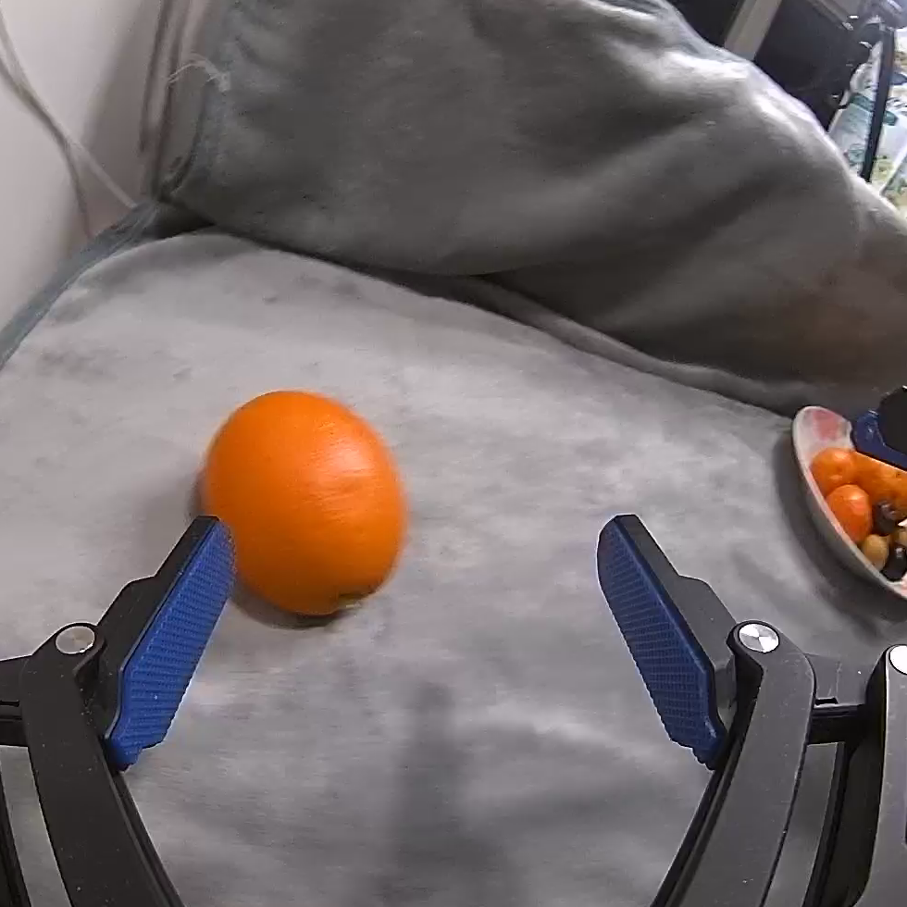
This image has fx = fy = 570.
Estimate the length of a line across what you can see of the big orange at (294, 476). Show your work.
Physical span ≈ 7.1 cm
Edges: (255, 397), (356, 599)
Apparent span = √((356 − 255)² + (599 − 397)²) = 226 px
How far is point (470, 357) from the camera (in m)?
0.310
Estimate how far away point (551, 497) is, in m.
0.255
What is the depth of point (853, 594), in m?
0.264
